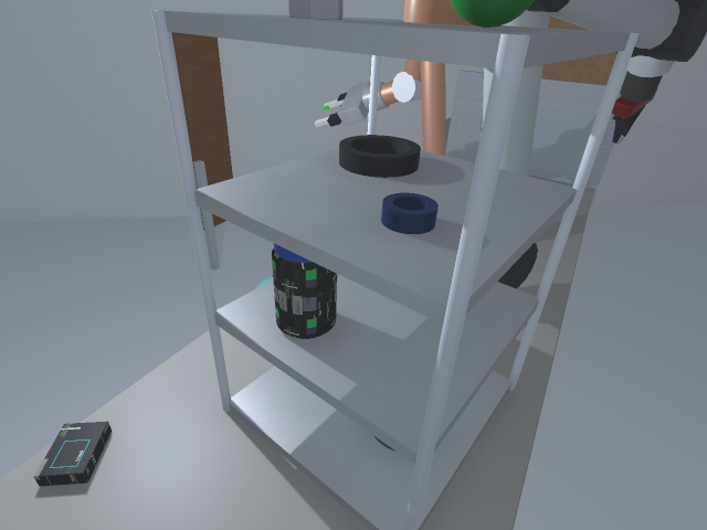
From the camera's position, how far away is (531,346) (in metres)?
0.749

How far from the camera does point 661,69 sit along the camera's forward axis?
747mm

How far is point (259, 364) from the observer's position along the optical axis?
0.681 metres

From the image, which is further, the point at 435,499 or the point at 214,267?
the point at 214,267

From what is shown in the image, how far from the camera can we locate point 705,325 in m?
2.262

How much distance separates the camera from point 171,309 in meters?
2.179

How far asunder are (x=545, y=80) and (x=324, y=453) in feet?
4.667

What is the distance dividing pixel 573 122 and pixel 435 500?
1.383 m

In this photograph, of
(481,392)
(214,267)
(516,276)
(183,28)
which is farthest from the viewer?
(214,267)

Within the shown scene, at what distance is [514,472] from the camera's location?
539 mm

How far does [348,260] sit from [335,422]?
0.335 metres

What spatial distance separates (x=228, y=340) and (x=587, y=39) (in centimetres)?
65.0

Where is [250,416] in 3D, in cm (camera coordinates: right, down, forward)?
(-14.3, 21.1, 57.6)

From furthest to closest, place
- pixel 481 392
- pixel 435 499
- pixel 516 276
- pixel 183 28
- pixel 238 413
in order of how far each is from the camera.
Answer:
1. pixel 516 276
2. pixel 481 392
3. pixel 238 413
4. pixel 435 499
5. pixel 183 28

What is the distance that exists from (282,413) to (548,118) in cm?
138.5

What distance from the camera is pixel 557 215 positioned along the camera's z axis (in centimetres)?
44.3

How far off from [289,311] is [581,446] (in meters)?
1.597

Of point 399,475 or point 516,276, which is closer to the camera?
point 399,475

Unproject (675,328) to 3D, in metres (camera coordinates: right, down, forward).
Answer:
(1.727, 0.341, 2.226)

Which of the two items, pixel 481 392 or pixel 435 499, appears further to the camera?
pixel 481 392

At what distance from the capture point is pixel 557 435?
1617mm

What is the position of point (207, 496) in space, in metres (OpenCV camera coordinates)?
(-0.175, 0.276, 0.495)

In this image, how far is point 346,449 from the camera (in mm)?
539
